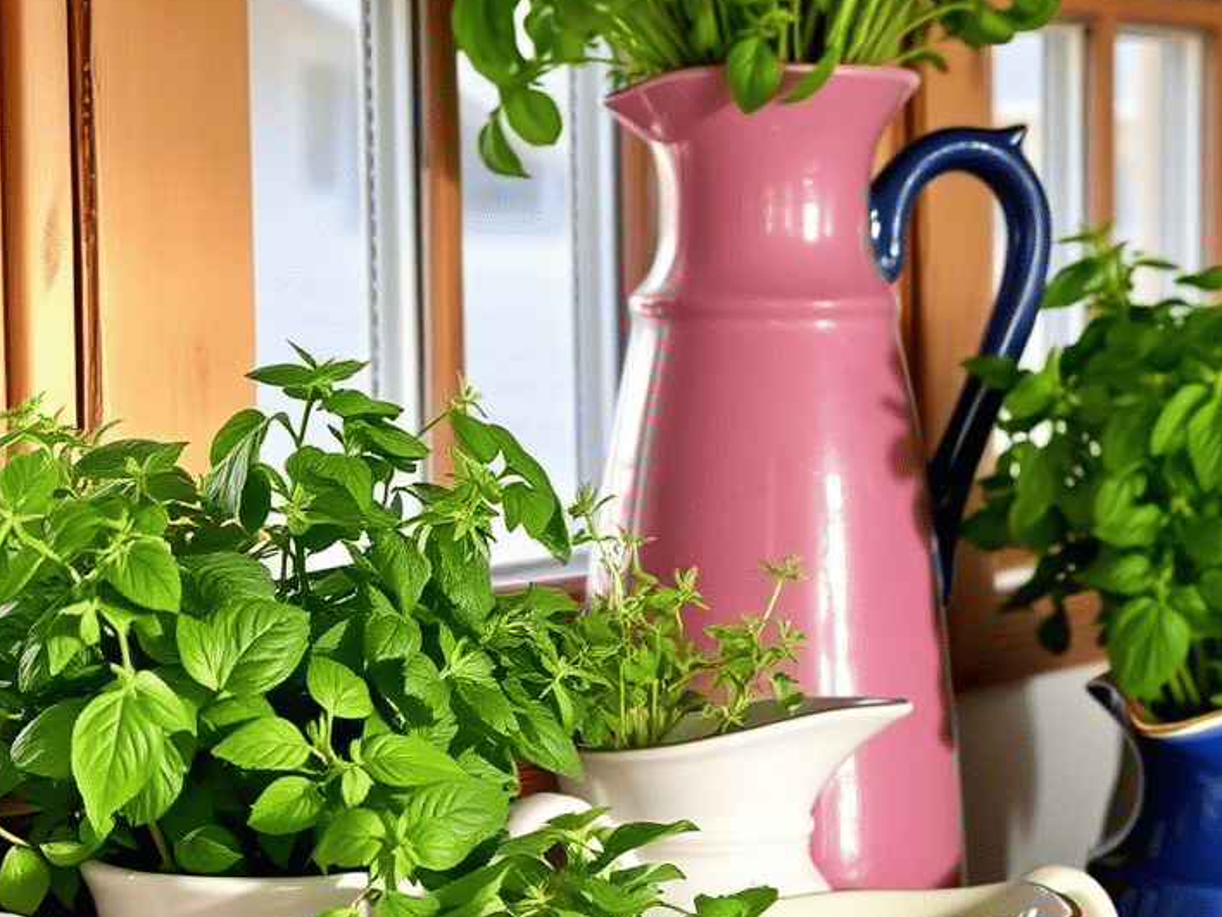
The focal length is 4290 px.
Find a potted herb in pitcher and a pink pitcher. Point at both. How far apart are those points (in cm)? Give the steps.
Potted herb in pitcher: pixel (772, 123), depth ~ 149.7 cm
Pink pitcher: pixel (810, 413), depth ~ 150.7 cm
Gap in the image plane ~ 10.2 cm
Depth gap = 150.7 - 149.7 = 1.0 cm
Total distance = sqrt(gap in the image plane**2 + depth gap**2) = sqrt(10.2**2 + 1.0**2) = 10.2 cm
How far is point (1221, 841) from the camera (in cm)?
150.3
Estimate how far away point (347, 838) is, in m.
1.212
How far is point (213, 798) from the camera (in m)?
1.267
